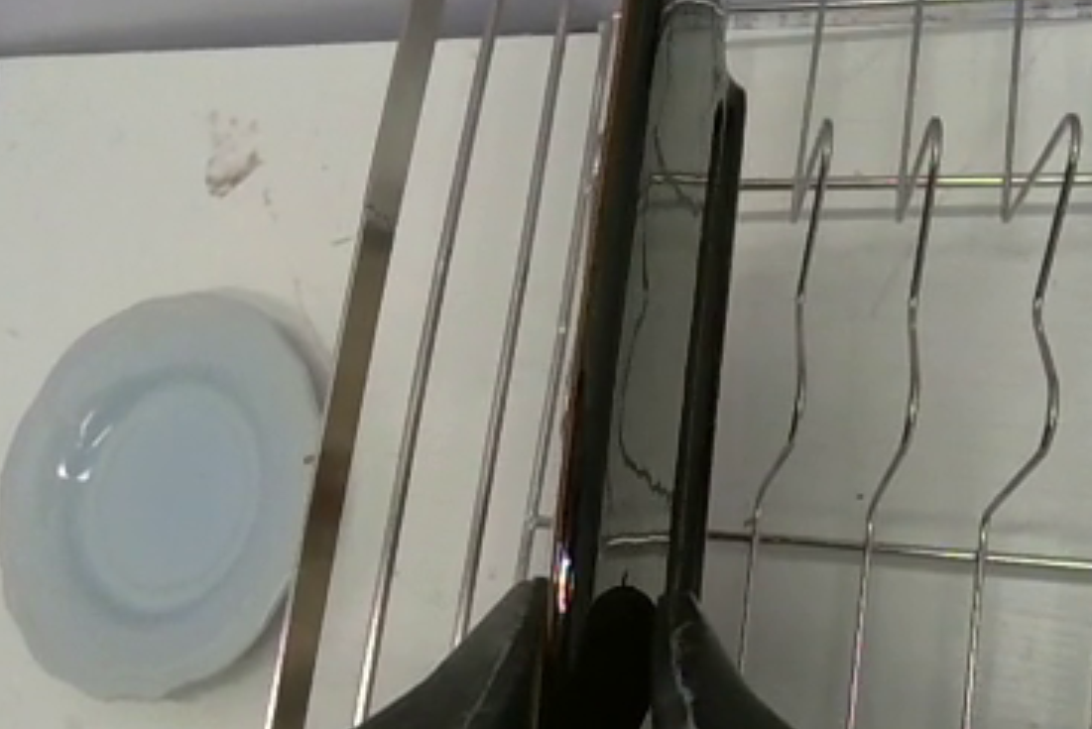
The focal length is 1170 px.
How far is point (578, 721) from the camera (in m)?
0.12
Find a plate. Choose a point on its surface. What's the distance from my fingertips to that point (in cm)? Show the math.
Where the fingertips would meet: pixel (600, 617), depth ≈ 14.9 cm
Plate: pixel (156, 477), depth ≈ 43.1 cm
Forward = object depth − fingertip depth = 43.1 − 14.9 = 28.2 cm
Right of the fingertips ≈ -17.7 cm
Down from the fingertips ≈ -2.0 cm
Distance = √(forward² + right² + down²) = √(28.2² + (-17.7)² + (-2.0)²) = 33.4 cm
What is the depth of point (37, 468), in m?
0.44
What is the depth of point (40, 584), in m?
0.43
